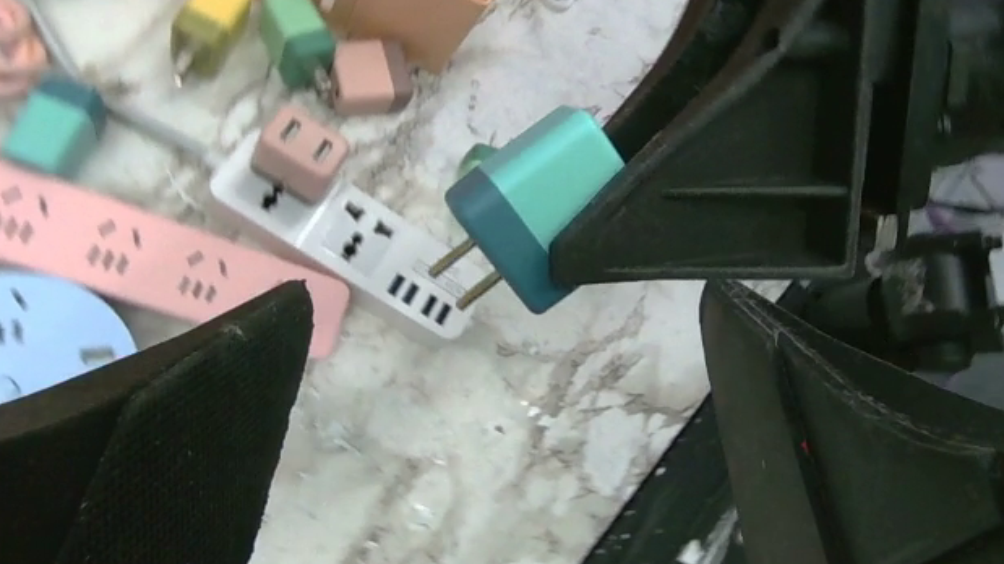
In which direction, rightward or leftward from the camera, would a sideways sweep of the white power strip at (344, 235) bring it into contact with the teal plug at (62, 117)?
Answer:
leftward
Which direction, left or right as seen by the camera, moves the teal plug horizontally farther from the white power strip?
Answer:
left
